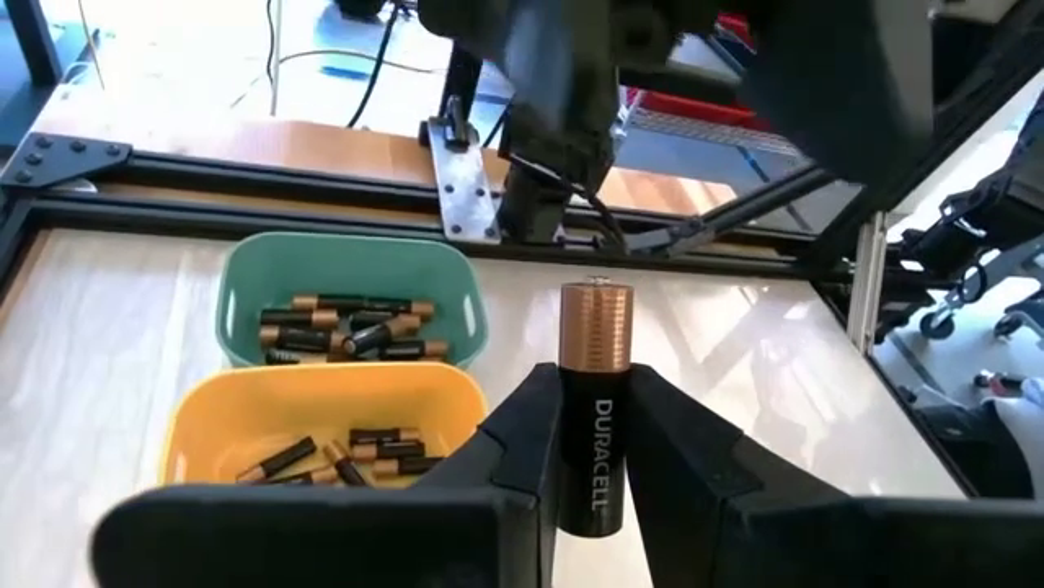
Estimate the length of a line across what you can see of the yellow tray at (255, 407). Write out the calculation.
True size ≈ 15.5 cm
Edge pixels: (169, 434), (482, 395)
Size in pixels = sqrt((482 - 169)^2 + (434 - 395)^2) = 315 px
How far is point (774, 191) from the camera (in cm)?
49.9
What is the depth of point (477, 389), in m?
0.308
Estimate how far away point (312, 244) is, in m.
0.348
